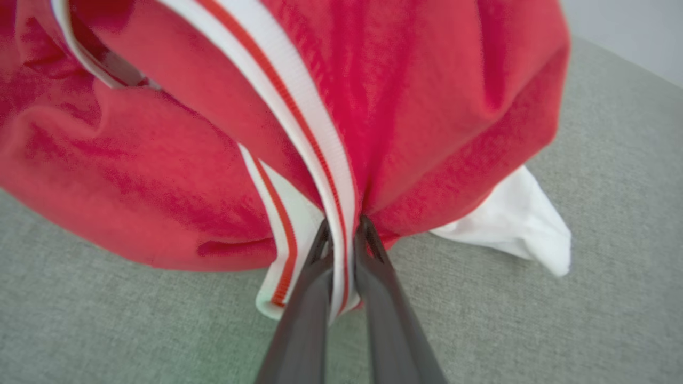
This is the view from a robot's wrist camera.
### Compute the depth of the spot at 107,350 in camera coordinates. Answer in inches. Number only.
2.9

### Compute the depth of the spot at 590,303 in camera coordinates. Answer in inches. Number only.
3.8

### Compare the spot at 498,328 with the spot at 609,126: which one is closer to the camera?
spot at 498,328

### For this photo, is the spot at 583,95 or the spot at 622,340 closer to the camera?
spot at 622,340

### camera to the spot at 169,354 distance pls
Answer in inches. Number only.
3.0

